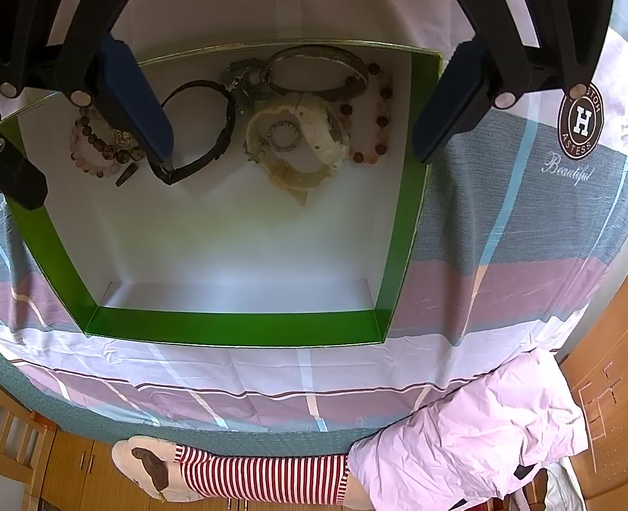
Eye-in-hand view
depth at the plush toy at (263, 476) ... 70.9 centimetres
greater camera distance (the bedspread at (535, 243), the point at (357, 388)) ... The point at (357, 388)
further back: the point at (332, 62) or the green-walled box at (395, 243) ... The green-walled box at (395, 243)
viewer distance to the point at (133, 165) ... 19.3 centimetres
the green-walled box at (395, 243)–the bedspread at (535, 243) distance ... 20.5 centimetres
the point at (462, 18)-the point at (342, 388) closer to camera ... The point at (462, 18)
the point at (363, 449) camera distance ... 59.3 centimetres
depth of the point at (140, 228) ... 23.2 centimetres
